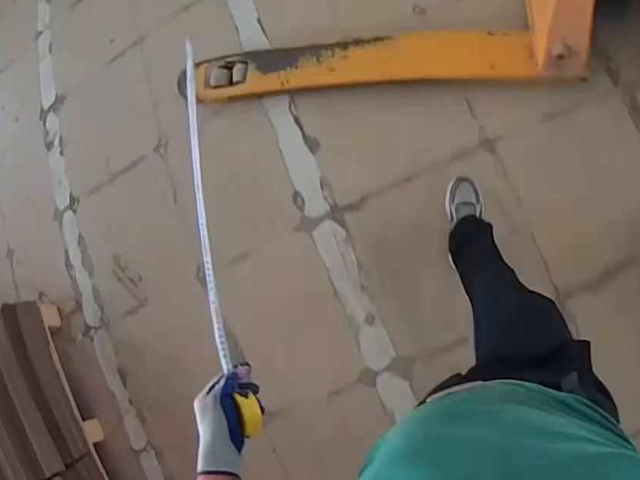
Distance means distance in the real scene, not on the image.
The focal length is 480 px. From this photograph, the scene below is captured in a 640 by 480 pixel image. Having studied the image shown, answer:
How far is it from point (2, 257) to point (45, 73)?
2.570 ft

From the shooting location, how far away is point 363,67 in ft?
4.265

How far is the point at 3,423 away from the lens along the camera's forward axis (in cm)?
110.0

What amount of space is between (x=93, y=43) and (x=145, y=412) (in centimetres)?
139.5

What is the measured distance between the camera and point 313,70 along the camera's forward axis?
134.9cm

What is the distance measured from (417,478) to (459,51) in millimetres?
1199

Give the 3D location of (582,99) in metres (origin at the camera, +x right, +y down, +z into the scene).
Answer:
(0.730, -0.406, 1.155)

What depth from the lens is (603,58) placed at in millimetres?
1150

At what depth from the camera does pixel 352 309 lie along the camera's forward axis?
53.25 inches

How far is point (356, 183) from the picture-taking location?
4.442 ft

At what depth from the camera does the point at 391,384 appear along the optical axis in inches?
50.52

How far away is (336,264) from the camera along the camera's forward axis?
4.487 feet

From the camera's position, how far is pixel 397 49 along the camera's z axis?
128.1cm

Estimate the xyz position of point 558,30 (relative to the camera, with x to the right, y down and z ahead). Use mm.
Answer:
(613, -564, 1058)

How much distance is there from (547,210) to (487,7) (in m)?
0.640

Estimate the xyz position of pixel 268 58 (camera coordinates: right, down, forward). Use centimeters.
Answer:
(-16.8, -55.2, 138.2)
